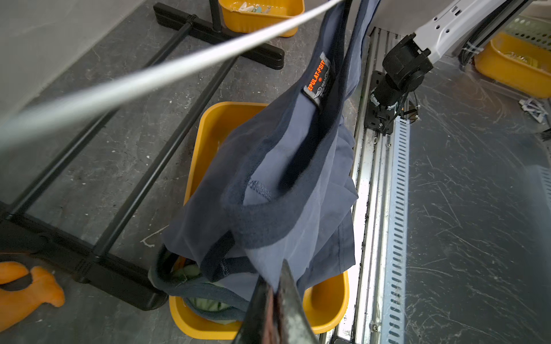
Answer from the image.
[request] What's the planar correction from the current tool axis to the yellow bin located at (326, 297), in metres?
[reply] Go 0.079 metres to the right and 0.221 metres down.
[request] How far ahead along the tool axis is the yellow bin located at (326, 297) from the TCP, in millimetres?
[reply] About 117 millimetres.
